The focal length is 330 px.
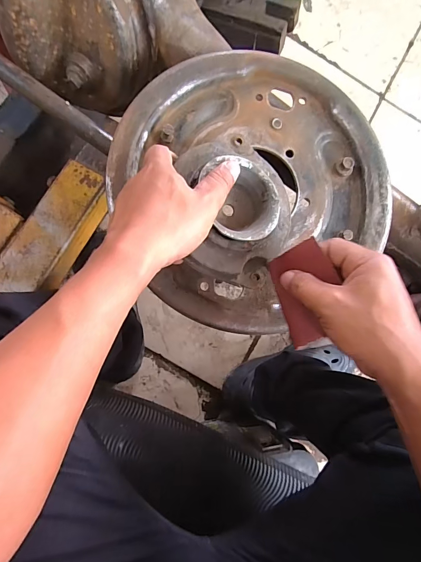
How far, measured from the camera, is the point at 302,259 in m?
0.29

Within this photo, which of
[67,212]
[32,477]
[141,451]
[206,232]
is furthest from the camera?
[67,212]

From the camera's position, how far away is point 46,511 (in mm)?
229

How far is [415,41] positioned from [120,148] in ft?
2.90

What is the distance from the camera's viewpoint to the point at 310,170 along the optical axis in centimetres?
36.8

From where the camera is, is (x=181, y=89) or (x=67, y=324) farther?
(x=181, y=89)

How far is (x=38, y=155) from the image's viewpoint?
1.827 feet

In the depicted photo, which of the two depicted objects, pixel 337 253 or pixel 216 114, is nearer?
pixel 337 253

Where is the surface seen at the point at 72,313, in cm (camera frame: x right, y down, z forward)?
(-8.0, 1.9, 19.4)

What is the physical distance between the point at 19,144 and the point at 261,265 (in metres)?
0.45

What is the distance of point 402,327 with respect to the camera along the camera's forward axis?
0.23 meters

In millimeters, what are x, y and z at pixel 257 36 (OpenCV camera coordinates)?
(75, -394, 538)

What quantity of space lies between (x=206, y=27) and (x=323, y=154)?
19.3 centimetres

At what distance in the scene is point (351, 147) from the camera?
37.6 cm

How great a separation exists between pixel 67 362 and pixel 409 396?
21.9cm

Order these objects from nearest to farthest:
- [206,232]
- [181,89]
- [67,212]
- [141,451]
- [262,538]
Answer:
[206,232] < [262,538] < [181,89] < [141,451] < [67,212]

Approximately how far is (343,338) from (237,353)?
1.501ft

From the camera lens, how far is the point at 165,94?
0.34 meters

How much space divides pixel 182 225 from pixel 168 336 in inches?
18.19

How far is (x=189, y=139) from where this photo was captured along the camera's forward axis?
0.35 m

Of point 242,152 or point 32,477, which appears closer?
point 32,477

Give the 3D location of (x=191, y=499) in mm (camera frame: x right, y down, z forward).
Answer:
(-23, 260, 396)

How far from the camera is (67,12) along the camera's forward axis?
0.34 meters
